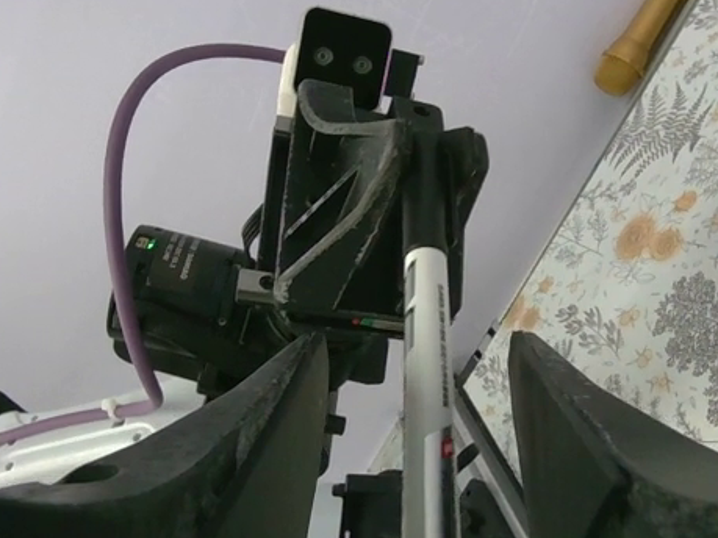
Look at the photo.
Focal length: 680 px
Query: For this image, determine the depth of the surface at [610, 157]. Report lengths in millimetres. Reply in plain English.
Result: The camera is separated from the surface at [610, 157] by 652 millimetres.
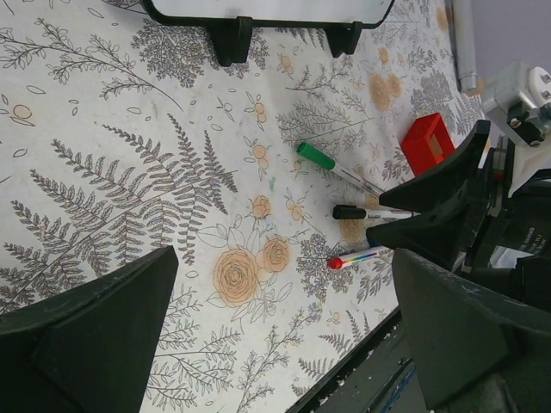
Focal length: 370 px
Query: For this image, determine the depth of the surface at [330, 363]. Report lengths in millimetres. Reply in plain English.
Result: The camera is separated from the surface at [330, 363] by 319 millimetres.
